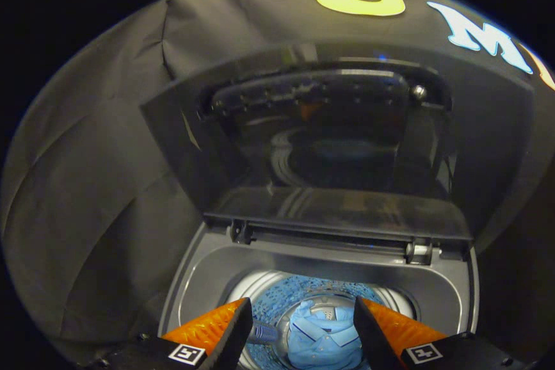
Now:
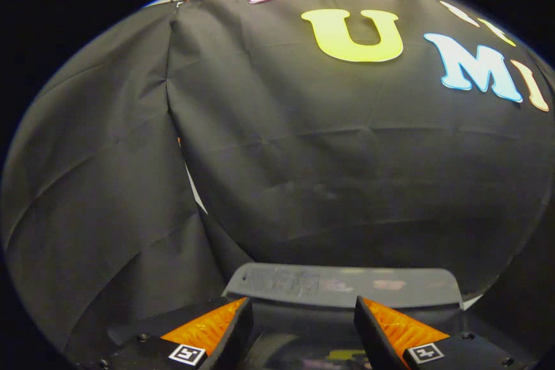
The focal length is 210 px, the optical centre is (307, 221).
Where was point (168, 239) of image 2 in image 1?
[163, 183]
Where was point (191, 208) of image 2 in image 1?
[187, 150]
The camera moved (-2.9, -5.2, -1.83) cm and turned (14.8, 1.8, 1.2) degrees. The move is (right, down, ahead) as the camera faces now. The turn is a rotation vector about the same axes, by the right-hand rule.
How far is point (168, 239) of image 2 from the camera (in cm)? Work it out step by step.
Match in image 1: (163, 183)
Lens distortion: too large to triangulate
Depth ≈ 53.9 cm
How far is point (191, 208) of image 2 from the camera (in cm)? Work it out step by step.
Match in image 1: (187, 150)
Lens distortion: too large to triangulate
Depth ≈ 59.9 cm
